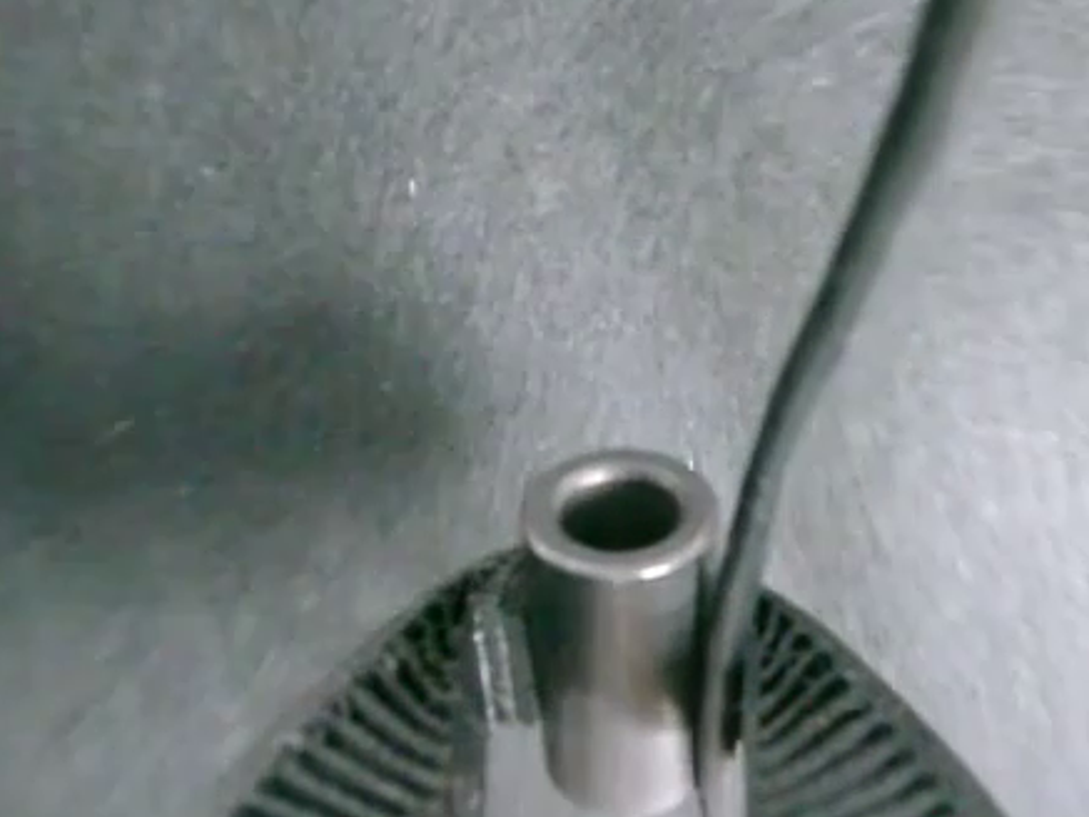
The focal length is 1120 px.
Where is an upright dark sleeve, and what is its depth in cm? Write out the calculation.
Position in the image: (616, 631)
Opposite edges: (527, 633), (691, 633)
Size in the image = 691 - 527 = 164 px
True size ~ 1.7 cm
Depth = focal length * true size / size in the image = 1120 * 1.7 / 164 = 11.6 cm
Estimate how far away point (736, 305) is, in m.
0.176
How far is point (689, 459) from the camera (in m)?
0.179
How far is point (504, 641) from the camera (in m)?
0.116
